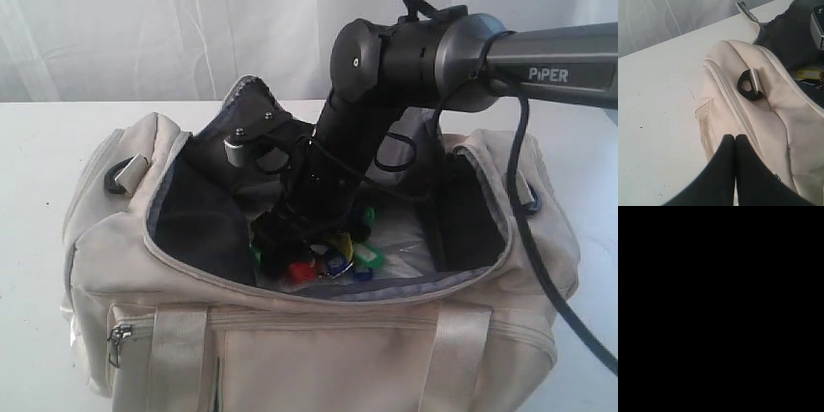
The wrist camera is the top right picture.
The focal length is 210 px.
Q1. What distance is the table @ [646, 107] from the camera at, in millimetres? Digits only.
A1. 509

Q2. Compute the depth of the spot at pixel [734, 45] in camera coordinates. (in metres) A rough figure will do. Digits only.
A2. 0.31

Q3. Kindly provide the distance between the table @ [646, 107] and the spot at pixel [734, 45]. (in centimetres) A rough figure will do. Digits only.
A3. 29

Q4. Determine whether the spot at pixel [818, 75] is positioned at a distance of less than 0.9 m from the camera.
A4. yes

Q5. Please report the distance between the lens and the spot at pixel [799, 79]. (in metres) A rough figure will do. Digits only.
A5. 0.39

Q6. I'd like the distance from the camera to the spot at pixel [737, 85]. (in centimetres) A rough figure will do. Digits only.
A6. 26

